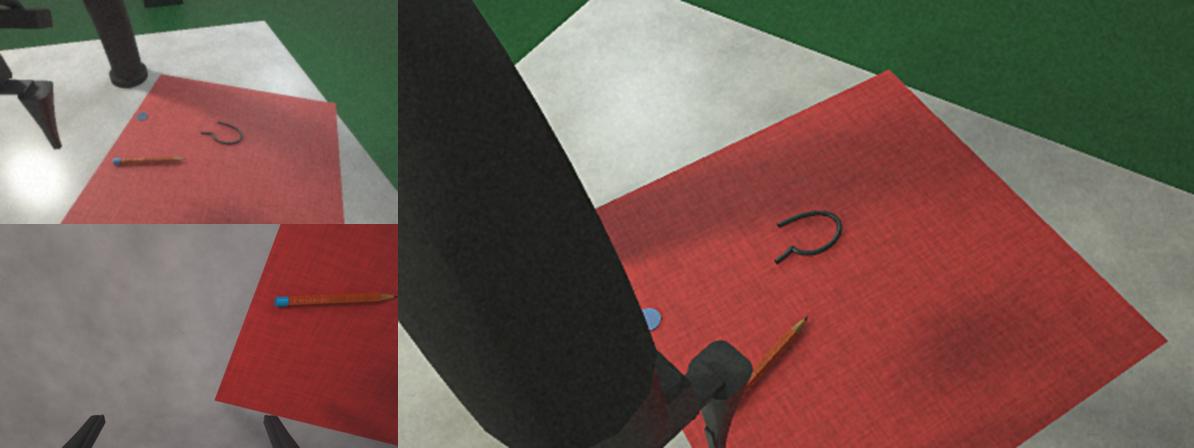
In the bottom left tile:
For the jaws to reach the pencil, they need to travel 0.150 m to the right, 0.060 m up and 0.104 m forward.
